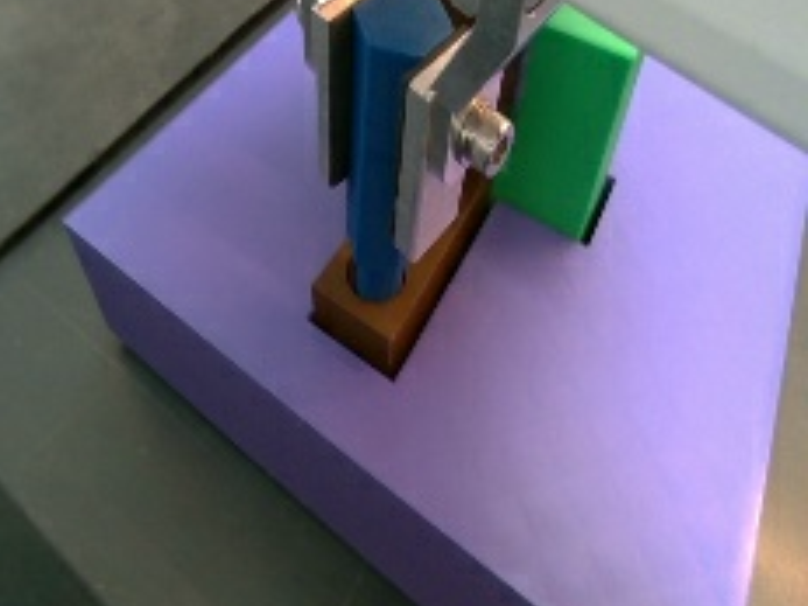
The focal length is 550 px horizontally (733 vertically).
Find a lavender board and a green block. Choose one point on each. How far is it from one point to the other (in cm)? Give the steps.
Lavender board: pixel (568, 467), depth ≈ 15.1 cm
Green block: pixel (578, 75), depth ≈ 16.4 cm
Difference in the image plane ≈ 8.6 cm
Depth difference = 16.4 - 15.1 = 1.3 cm
Straight-line distance = √(difference in the image plane² + depth difference²) = √(8.6² + 1.3²) = 8.7 cm
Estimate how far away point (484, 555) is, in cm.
13.9
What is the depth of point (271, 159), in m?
0.219
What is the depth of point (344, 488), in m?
0.168
